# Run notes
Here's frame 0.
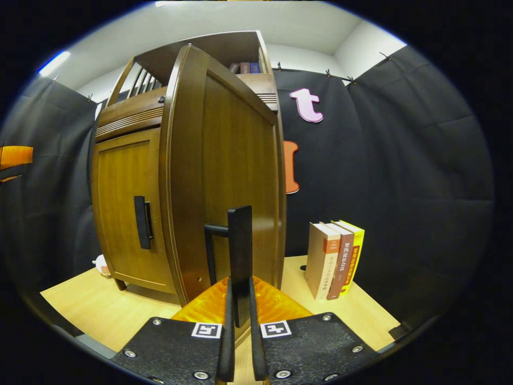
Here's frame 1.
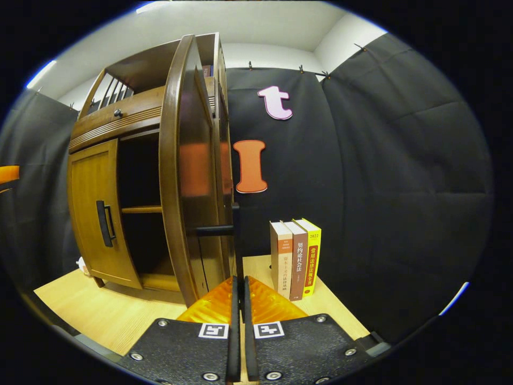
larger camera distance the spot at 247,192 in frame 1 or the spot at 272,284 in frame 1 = The spot at 247,192 in frame 1
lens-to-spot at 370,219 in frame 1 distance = 745 mm
